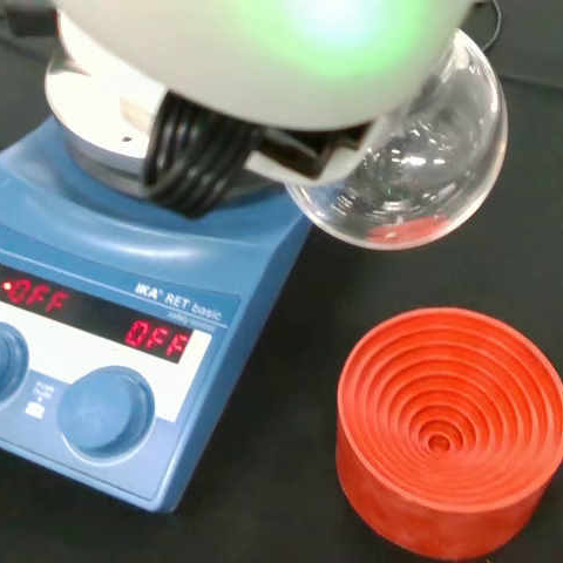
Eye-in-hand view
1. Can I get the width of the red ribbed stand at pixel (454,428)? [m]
0.092 m
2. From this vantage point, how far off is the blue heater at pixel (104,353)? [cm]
31.5 cm
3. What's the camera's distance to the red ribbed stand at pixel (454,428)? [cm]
33.4 cm
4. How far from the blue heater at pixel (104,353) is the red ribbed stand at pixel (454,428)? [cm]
16.2 cm
